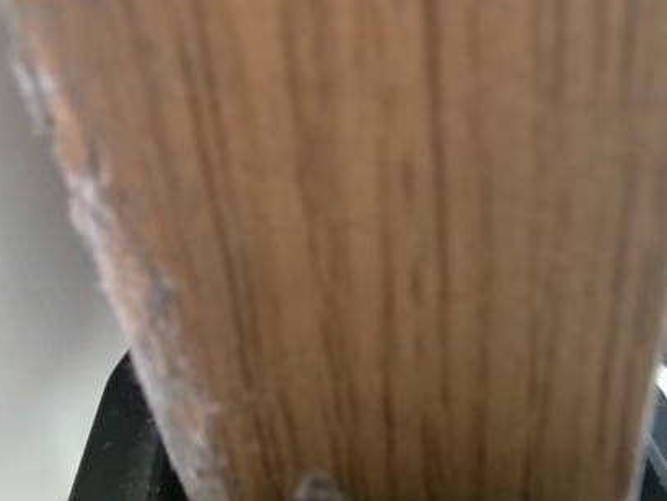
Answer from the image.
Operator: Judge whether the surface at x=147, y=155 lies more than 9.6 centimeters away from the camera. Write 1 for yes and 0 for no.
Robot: 0
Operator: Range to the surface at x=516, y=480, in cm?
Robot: ~5.8 centimeters.
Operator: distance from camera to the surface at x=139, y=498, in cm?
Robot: ~6.2 centimeters.
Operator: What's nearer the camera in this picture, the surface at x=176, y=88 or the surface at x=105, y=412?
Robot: The surface at x=176, y=88.
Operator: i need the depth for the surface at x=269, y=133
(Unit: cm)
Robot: ~4.6 centimeters.
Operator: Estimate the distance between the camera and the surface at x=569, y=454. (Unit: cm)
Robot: ~5.7 centimeters.
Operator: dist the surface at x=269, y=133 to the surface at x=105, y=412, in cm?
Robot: ~4.2 centimeters.
